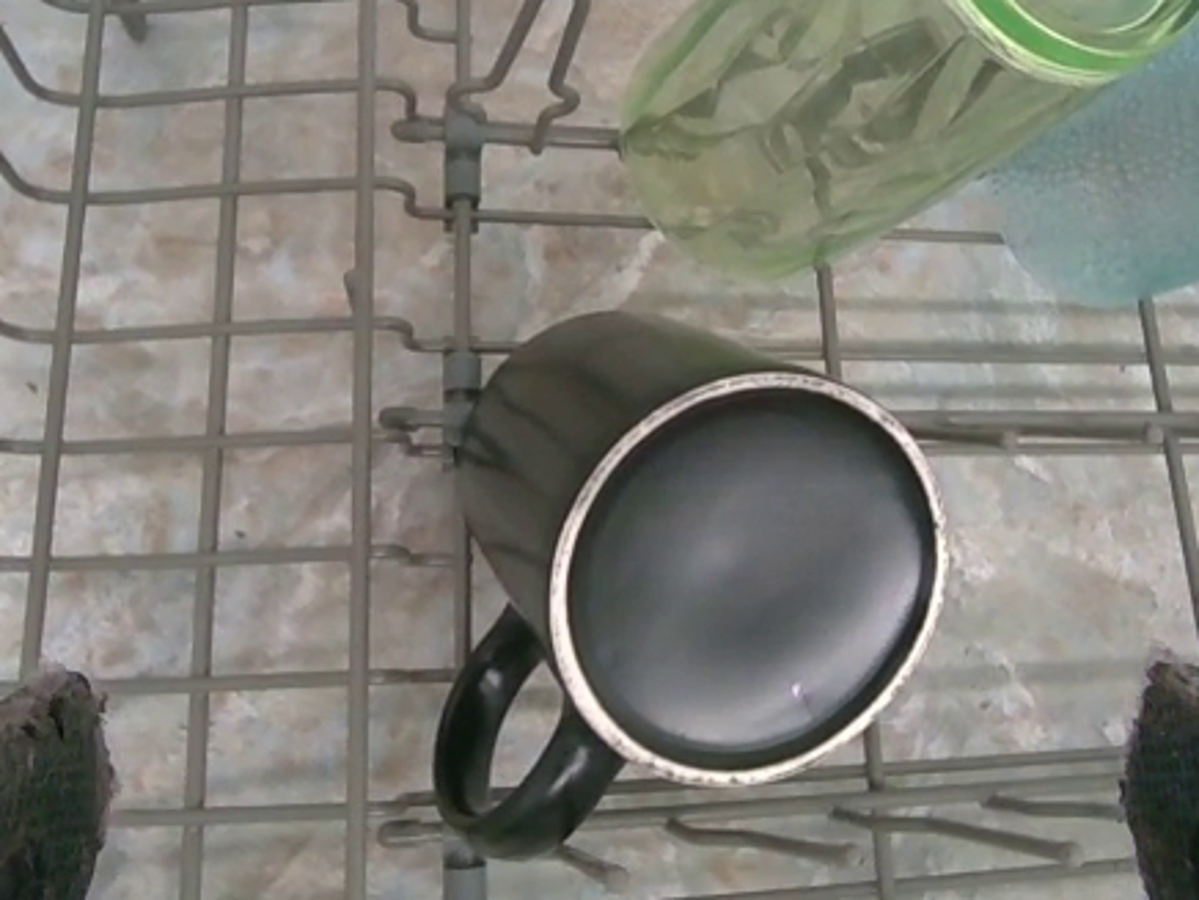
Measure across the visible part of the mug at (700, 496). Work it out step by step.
Real size ≈ 8.3 cm
Endpoints: (680, 779), (712, 337)
Size in the image = √((712 - 680)² + (779 - 337)²) = 443 px
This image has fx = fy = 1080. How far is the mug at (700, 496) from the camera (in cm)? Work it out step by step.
Depth = focal length · real size / size in the image = 1080 · 8.3 / 443 = 20.2 cm
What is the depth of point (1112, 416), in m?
0.345
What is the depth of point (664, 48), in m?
0.285
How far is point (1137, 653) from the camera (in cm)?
34.6
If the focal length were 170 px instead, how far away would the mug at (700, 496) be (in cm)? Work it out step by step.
Depth = focal length · real size / size in the image = 170 · 8.3 / 443 = 3.2 cm
